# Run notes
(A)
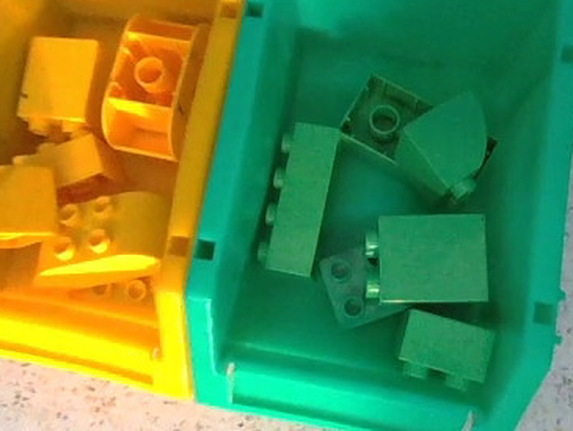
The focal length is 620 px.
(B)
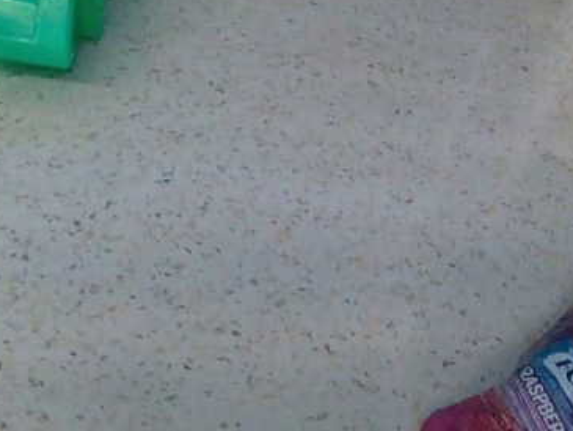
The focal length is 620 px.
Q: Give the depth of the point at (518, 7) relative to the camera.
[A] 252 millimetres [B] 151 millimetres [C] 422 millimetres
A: C
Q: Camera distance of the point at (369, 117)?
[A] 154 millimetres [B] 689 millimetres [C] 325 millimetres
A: C
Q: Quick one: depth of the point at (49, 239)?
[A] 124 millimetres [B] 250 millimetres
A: B
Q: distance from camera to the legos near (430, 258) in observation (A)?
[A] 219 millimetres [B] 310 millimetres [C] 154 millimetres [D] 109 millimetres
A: A
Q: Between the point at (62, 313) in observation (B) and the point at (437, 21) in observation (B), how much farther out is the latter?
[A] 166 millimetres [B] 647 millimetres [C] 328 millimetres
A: A
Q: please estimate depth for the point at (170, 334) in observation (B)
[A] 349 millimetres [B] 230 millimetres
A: B
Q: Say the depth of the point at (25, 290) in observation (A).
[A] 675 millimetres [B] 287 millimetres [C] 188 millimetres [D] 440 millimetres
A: B
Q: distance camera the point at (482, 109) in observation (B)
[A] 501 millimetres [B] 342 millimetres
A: B
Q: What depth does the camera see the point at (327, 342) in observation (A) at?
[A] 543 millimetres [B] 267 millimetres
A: B
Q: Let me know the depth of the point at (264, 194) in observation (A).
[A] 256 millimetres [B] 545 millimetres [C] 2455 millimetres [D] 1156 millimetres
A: A
